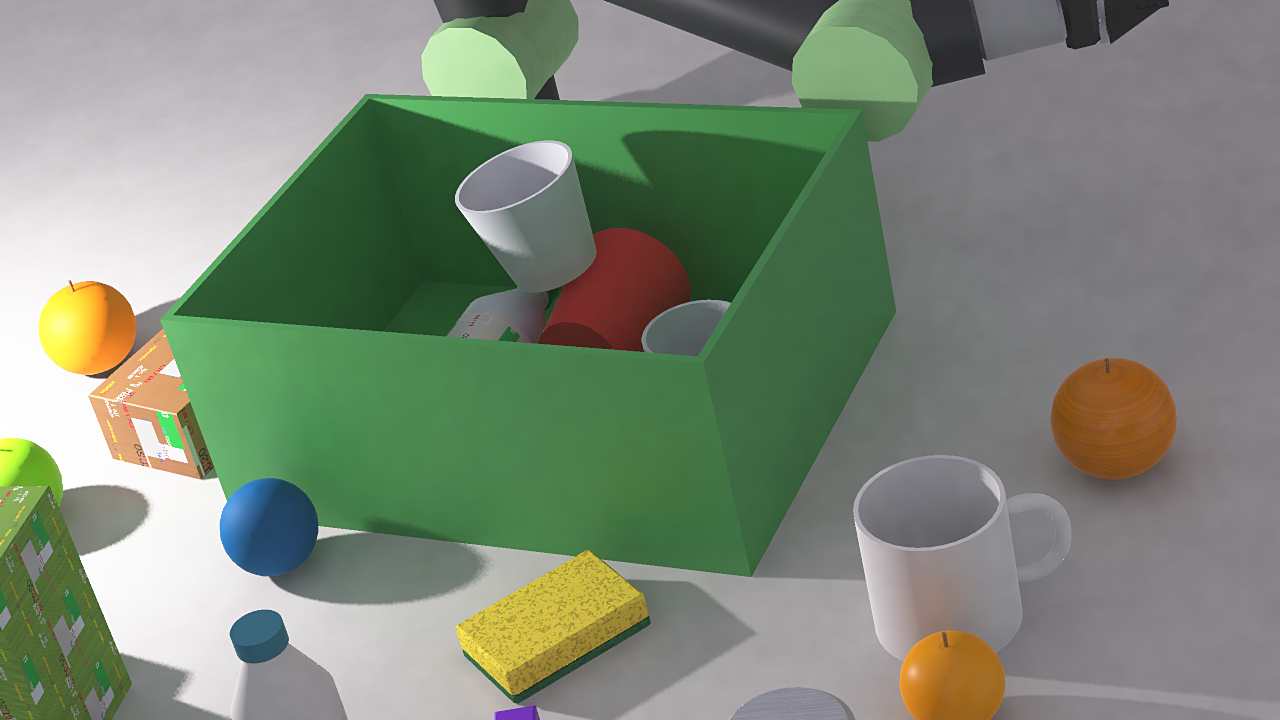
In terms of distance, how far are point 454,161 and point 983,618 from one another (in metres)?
0.615

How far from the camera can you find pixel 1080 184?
6.302 feet

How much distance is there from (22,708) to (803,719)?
510 mm

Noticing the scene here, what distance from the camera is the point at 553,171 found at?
1.809 meters

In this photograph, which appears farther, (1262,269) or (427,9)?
(427,9)

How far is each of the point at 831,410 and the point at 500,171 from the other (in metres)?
0.302

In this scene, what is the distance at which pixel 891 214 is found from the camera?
1939 millimetres

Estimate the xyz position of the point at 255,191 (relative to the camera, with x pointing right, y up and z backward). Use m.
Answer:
(-0.333, 0.146, -2.174)

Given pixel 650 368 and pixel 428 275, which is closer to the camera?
pixel 650 368

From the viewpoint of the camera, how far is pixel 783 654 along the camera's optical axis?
1.547 metres

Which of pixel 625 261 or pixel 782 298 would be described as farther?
pixel 625 261

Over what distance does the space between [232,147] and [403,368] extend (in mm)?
689

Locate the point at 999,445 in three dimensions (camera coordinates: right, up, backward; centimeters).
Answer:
(24.0, -5.7, -167.6)

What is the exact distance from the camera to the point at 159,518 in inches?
70.83

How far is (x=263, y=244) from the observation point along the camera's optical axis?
178.3 centimetres

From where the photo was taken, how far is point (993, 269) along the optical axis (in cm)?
184.9

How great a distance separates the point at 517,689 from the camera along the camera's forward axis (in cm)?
155.2
